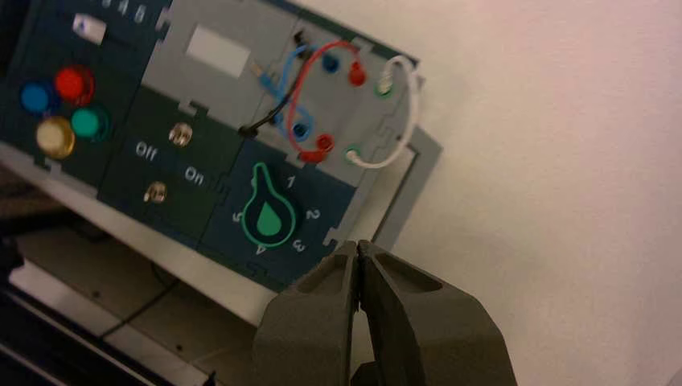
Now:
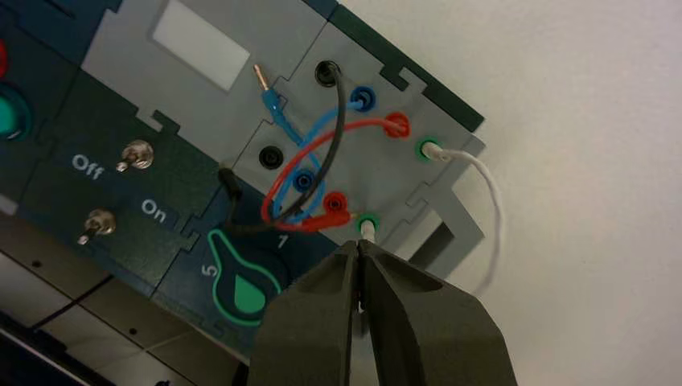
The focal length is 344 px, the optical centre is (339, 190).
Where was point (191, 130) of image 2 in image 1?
[216, 110]
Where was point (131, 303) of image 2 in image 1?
[177, 324]
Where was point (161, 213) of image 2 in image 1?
[199, 176]
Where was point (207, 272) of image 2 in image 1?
[237, 218]
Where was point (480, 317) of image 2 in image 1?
on the gripper
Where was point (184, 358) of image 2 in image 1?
[228, 371]
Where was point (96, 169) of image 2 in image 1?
[152, 150]
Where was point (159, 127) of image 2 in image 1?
[194, 112]
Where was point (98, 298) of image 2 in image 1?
[148, 320]
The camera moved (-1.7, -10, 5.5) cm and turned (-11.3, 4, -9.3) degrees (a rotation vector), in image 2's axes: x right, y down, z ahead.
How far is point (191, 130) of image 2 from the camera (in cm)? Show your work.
Same point in image 1: (216, 110)
Lens distortion: small
With the camera's turn undone = (216, 110) rotated by (11.3, -4, 9.3) degrees = (200, 7)
Shift in y = 7 − 130 = -123 px
Pixels from centre = 7 − 190 = -183 px
Depth = (focal length × move down − pixels from centre × move ahead) ÷ shift = (344 × (-10) − (-183) × 5.5) ÷ (-123) = (-3440 − (-1006.5)) ÷ (-123) = -2433.5 ÷ (-123) = 19.8 cm
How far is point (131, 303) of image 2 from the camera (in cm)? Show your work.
Same point in image 1: (177, 324)
Lens distortion: small
With the camera's turn undone = (177, 324) rotated by (11.3, -4, 9.3) degrees = (141, 225)
Shift in y = 225 − 303 = -78 px
Pixels from centre = 225 − 190 = 35 px
Depth = (focal length × move down − pixels from centre × move ahead) ÷ shift = (344 × (-10) − 35 × 5.5) ÷ (-78) = (-3440 − 192.5) ÷ (-78) = -3632.5 ÷ (-78) = 46.6 cm
